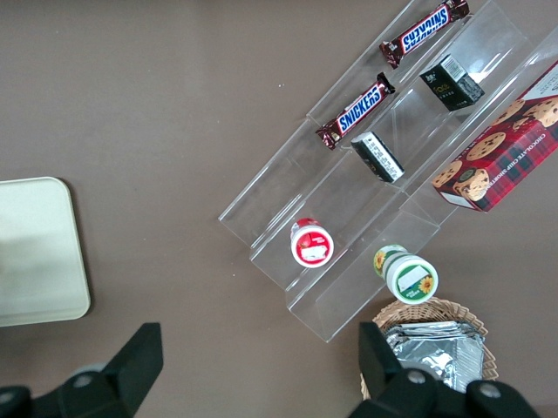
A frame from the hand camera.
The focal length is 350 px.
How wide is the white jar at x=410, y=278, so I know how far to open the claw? 5 centimeters
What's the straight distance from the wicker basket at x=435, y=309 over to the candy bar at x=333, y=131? 37 centimeters
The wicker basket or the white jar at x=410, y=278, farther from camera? the wicker basket
